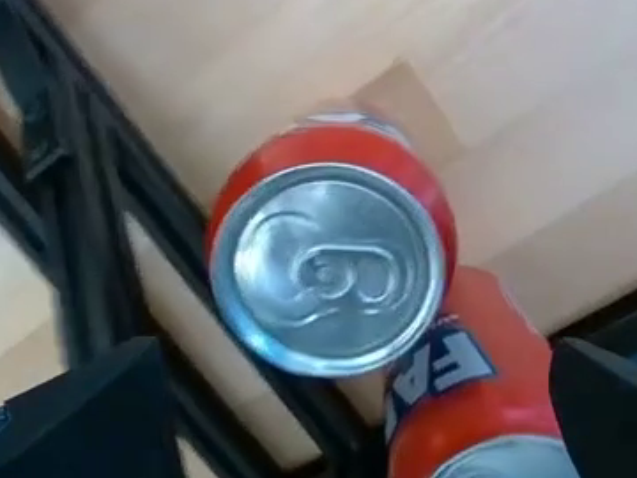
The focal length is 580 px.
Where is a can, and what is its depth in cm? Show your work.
Pixel: (333, 229)
Endpoints: (231, 327), (431, 172)
Size in pixels = √((431 − 231)² + (327 − 172)²) = 253 px
Physical size ≈ 6.1 cm
Depth = focal length × physical size / size in pixels = 580 × 6.1 / 253 = 14.0 cm
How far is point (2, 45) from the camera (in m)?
0.213
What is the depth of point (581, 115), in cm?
23.1
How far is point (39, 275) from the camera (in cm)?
28.6
